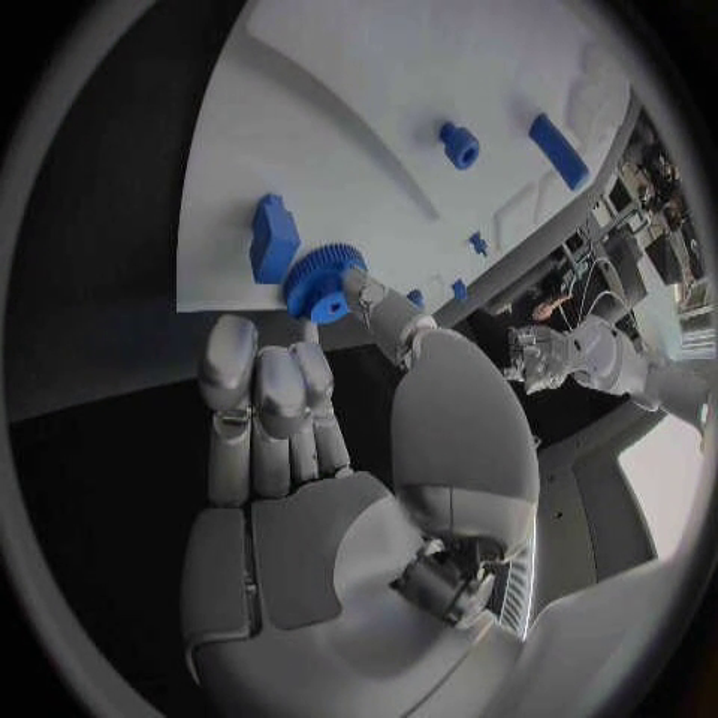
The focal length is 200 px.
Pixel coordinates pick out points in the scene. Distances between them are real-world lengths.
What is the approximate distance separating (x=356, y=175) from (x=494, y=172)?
10.9cm

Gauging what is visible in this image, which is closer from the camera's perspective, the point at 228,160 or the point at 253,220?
the point at 228,160

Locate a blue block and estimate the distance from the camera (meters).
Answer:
(272,238), 0.063 meters

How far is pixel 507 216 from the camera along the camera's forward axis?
0.490 ft

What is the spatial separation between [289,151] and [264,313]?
0.111m

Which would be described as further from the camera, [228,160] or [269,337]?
[269,337]

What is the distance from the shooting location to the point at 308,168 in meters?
0.070

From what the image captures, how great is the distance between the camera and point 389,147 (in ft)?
0.218

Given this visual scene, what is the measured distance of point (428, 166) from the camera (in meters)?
0.081

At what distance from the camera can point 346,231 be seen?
0.113m

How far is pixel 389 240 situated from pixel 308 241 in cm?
6.2

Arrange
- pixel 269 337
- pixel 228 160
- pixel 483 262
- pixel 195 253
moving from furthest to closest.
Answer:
1. pixel 483 262
2. pixel 269 337
3. pixel 195 253
4. pixel 228 160

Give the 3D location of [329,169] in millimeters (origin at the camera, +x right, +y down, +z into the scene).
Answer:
(-10, -67, 75)

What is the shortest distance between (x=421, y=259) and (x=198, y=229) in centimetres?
17.9

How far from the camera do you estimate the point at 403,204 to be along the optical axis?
0.363 ft

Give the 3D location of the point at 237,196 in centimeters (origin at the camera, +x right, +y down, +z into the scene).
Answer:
(-4.7, -5.3, 6.4)

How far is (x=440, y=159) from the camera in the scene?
8.0 cm

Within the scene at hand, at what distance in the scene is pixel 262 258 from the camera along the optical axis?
0.069 meters

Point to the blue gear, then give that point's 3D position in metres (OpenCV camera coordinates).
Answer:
(317, 278), at (-0.022, -0.040, 0.122)
